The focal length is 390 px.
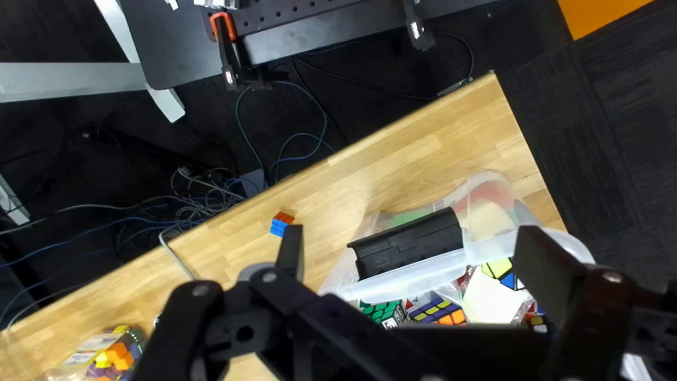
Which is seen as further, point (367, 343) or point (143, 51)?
point (143, 51)

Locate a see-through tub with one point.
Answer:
(423, 278)

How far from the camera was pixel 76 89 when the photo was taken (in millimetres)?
1110

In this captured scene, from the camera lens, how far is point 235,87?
56.9cm

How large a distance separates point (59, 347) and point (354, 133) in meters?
1.045

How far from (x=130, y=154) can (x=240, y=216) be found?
1173 millimetres

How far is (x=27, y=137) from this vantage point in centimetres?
170.7

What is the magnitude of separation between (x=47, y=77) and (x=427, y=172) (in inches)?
41.06

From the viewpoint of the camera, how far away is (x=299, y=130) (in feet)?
4.759

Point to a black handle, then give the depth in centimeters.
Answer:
[407,243], 38.8 centimeters

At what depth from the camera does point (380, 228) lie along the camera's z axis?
555mm

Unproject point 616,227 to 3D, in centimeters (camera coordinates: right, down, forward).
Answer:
(91.6, 11.5, 128.3)

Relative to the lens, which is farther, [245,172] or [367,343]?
[245,172]

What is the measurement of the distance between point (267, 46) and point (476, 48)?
0.874m

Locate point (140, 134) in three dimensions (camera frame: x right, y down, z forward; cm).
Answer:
(-80.7, -23.6, 158.6)

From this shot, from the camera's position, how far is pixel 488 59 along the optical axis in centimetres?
122.6

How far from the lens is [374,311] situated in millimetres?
524

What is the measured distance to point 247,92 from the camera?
56.80 inches

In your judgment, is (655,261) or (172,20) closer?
(172,20)
